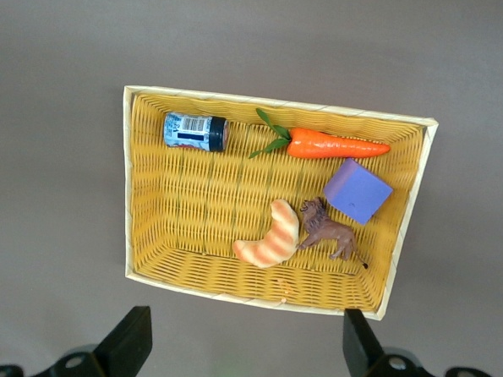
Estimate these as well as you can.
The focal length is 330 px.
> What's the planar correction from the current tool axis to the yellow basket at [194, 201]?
10.6 centimetres to the left and 1.2 centimetres up, roughly.
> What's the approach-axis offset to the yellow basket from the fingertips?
Around 34.8 centimetres forward.
